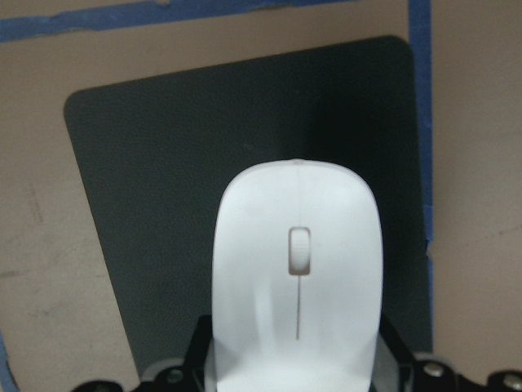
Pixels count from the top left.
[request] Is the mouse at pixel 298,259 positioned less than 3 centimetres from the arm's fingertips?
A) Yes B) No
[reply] B
